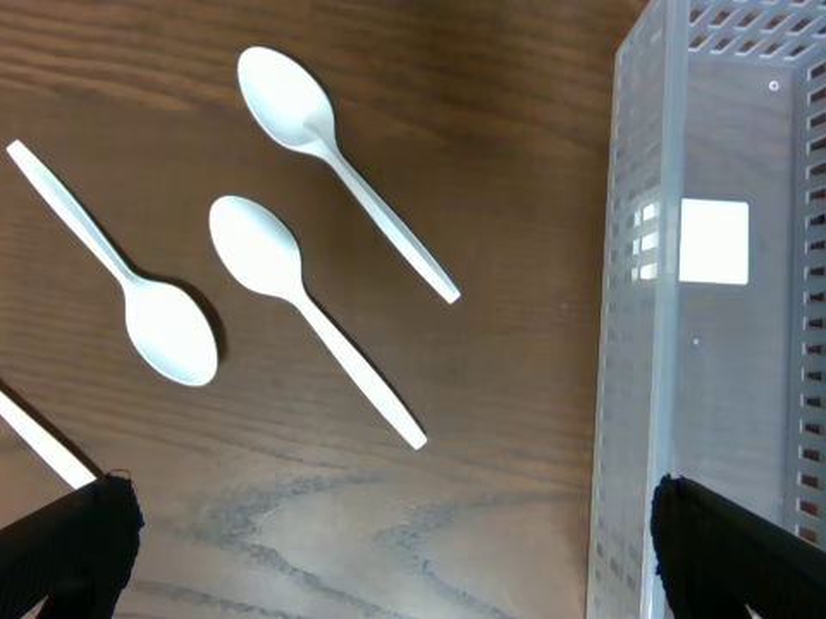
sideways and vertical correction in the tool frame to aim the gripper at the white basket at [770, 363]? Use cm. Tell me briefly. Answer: Move 20.6cm to the right and 8.6cm down.
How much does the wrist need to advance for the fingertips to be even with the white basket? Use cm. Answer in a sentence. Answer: In the pointing direction, the distance still to close between the jaws and the white basket is 18.7cm.
